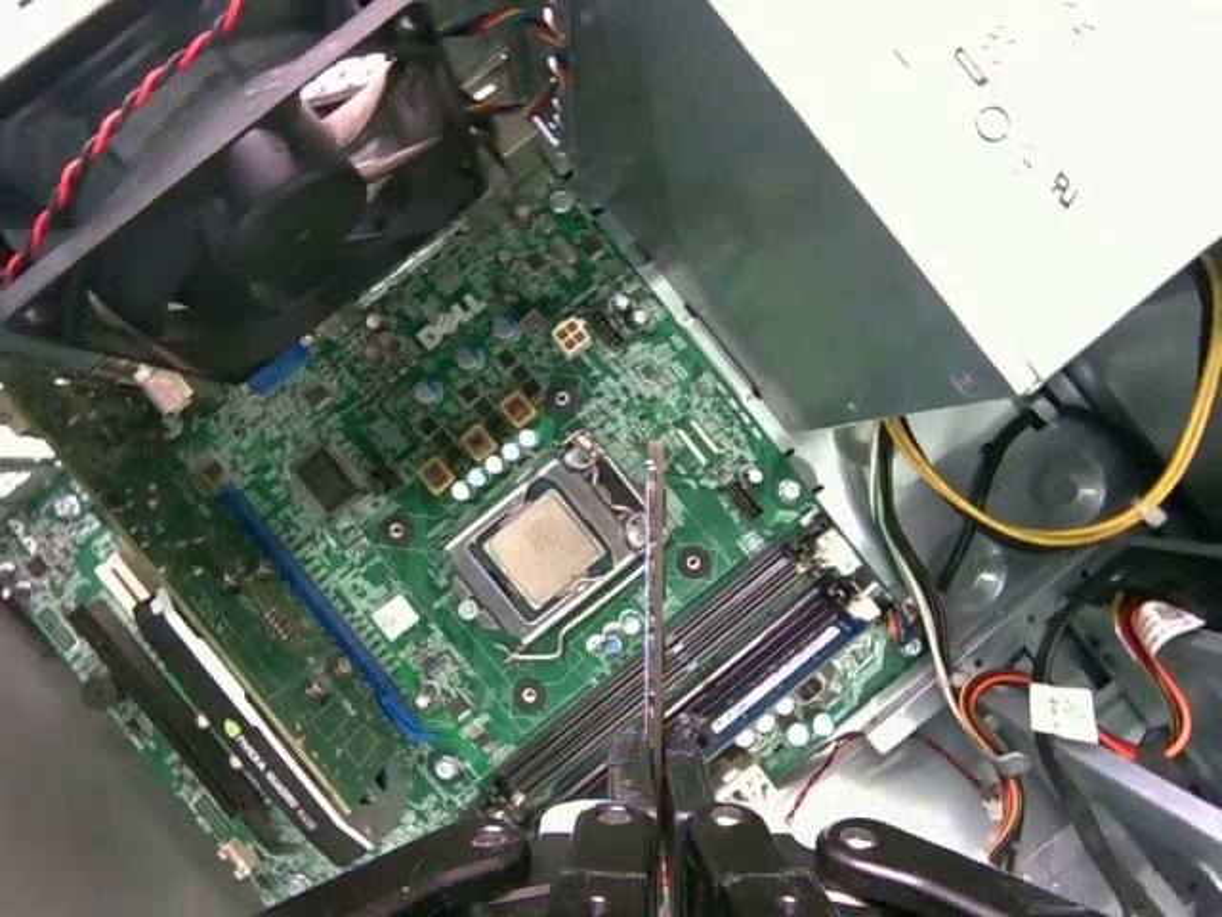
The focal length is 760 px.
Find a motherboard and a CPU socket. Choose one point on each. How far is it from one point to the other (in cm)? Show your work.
Motherboard: at (340, 581), depth ≈ 26.8 cm
CPU socket: at (554, 549), depth ≈ 26.3 cm
Offset in the image plane ≈ 7.7 cm
Depth offset = 26.8 - 26.3 = 0.5 cm
Straight-line distance = sqrt(offset in the image plane^2 + depth offset^2) = sqrt(7.7^2 + 0.5^2) = 7.7 cm
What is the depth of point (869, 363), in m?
0.179
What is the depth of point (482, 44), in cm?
21.6
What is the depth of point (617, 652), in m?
0.271
